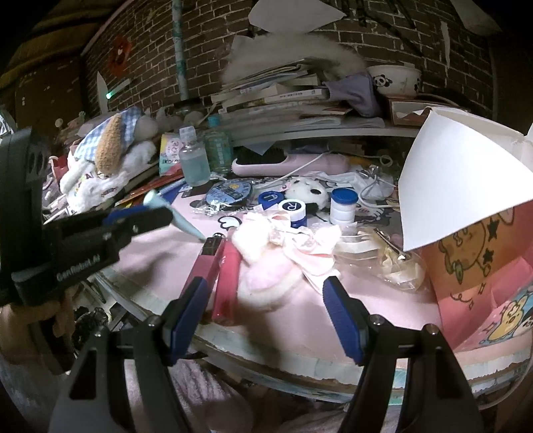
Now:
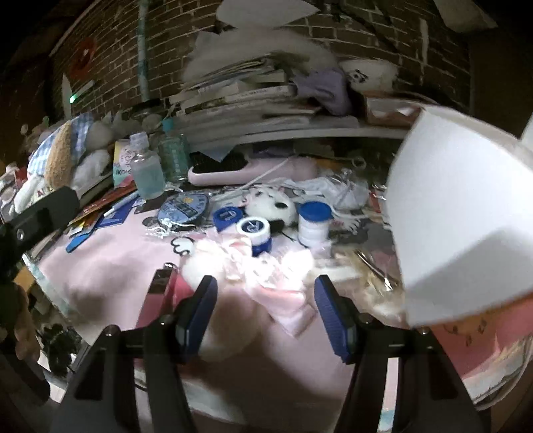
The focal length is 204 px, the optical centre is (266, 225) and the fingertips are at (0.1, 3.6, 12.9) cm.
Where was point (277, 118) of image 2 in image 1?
[313, 118]
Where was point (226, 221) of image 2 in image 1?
[269, 202]
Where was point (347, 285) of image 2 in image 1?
[367, 255]
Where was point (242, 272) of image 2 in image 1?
[283, 238]
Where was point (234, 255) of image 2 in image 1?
[276, 225]
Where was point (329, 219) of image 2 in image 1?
[357, 203]
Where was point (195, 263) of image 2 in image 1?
[244, 229]
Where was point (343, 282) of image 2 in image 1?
[364, 252]
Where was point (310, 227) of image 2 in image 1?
[340, 209]
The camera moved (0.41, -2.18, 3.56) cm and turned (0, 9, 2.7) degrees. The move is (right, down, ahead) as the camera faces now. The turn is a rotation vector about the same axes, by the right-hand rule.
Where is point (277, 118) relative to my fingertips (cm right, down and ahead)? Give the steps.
Match in image 1: (313, 118)
Lens distortion: too large to triangulate
Estimated depth ≈ 28.5 cm
Right of the camera ≈ 1.8 cm
Down from the camera ≈ -16.7 cm
From the fingertips = (right, down, depth) − fingertips = (1.8, -16.7, 28.5) − (0.1, 3.6, 12.9) = (1.7, -20.3, 15.6) cm
Between the fingers? no
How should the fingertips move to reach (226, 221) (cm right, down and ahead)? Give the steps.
Match in image 1: (269, 202)
Lens distortion: small
With the camera's turn undone = (269, 202) rotated by (0, -9, -2.7) degrees = (236, 202)
Shift in y = 202 − 221 = -19 px
Pixels from centre = 202 − 225 = -23 px
Depth = (focal length × move down − pixels from centre × move ahead) / shift = (204 × (-2.18) − (-23) × 3.56) / (-19) = (-444.72 − (-81.88)) / (-19) = -362.84 / (-19) = 19.1 cm
Right of the camera = (x − centre x) × depth / focal length = (226 − 266) × 19.1 / 204 = -3.7 cm
Down from the camera = (y − centre y) × depth / focal length = (221 − 225) × 19.1 / 204 = -0.4 cm
From the fingertips = (right, down, depth) − fingertips = (-3.7, -0.4, 19.1) − (0.1, 3.6, 12.9) = (-3.8, -4.0, 6.2) cm
Between the fingers? no
